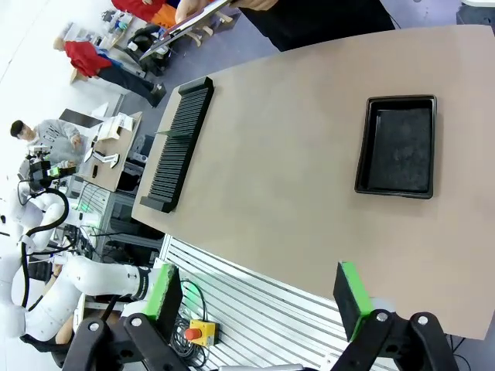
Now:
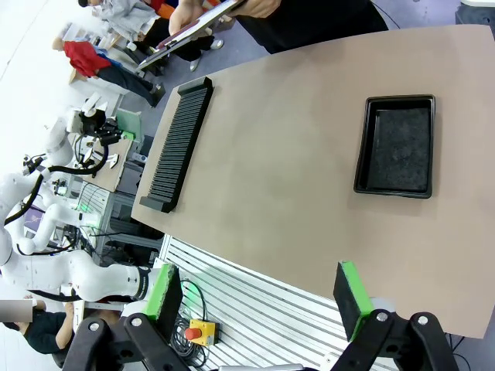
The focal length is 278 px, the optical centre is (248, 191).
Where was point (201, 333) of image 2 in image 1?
[201, 333]
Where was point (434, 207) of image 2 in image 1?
[435, 207]
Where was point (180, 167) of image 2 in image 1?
[181, 167]
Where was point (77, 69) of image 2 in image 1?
[78, 69]
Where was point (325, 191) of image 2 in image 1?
[325, 191]
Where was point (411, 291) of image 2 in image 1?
[411, 292]
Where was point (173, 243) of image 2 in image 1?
[173, 243]
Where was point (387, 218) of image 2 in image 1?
[388, 218]
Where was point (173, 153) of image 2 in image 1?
[174, 153]
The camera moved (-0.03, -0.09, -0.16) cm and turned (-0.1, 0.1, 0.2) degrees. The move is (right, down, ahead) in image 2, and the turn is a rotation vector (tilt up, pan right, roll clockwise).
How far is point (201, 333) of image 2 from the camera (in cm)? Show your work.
Same point in image 1: (201, 333)
Lens distortion: too large to triangulate
Depth ≈ 76.7 cm
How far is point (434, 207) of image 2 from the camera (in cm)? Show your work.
Same point in image 1: (435, 207)
Lens distortion: too large to triangulate
Depth ≈ 38.0 cm
